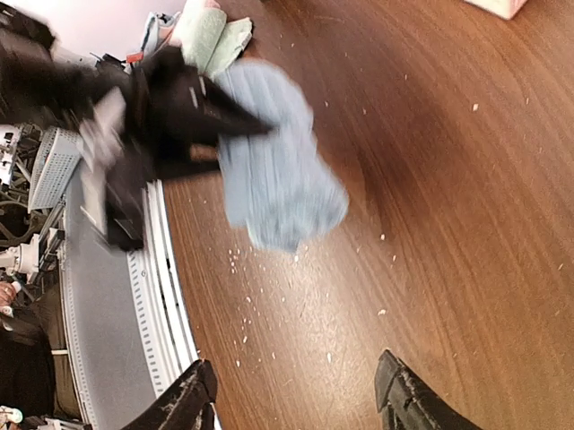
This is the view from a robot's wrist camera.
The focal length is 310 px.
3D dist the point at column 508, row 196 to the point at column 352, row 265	15 centimetres.
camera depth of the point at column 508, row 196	21 centimetres.
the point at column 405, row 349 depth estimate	23 centimetres.
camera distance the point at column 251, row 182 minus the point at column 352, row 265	-10 centimetres.
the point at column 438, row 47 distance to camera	26 centimetres.
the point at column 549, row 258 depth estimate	18 centimetres.
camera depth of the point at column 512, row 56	22 centimetres.
